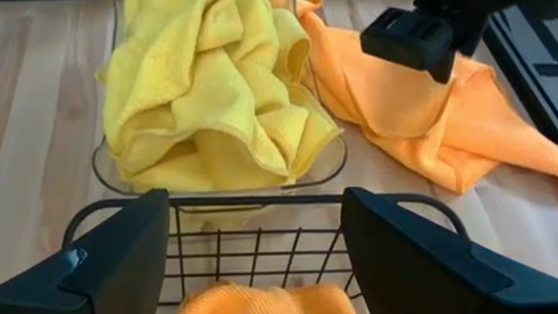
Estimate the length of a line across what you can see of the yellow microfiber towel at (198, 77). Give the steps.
Actual size ≈ 15.3 cm
Edges: (105, 82), (301, 72)
Apparent size = √((301 - 105)² + (82 - 72)²) = 196 px
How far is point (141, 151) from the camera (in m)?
0.296
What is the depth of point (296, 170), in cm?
30.8
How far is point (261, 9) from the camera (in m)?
0.332
